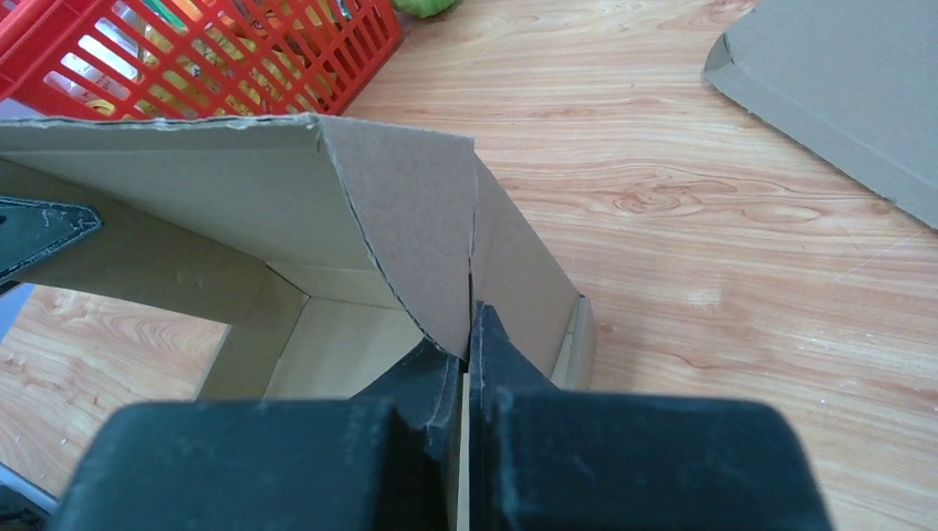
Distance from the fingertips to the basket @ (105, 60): 34.6 cm.
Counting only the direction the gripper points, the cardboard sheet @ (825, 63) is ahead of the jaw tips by 24.5 cm.
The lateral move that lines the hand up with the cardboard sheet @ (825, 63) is 26.5 cm right.
